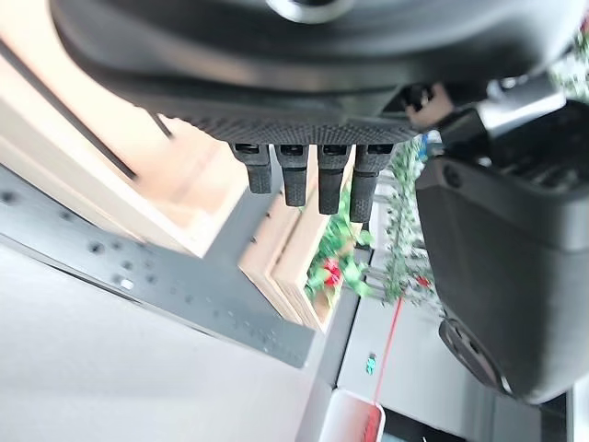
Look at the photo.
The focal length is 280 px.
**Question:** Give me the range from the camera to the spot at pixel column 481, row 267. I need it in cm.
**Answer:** 7.0 centimeters

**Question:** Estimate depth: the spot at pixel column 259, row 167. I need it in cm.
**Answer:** 13.5 centimeters

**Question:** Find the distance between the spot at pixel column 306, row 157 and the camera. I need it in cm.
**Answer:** 13.4 centimeters

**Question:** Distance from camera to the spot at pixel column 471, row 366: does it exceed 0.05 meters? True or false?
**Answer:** true

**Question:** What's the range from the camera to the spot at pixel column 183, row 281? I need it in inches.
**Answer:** 16.1 inches

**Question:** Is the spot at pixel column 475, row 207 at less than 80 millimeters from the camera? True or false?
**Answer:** true

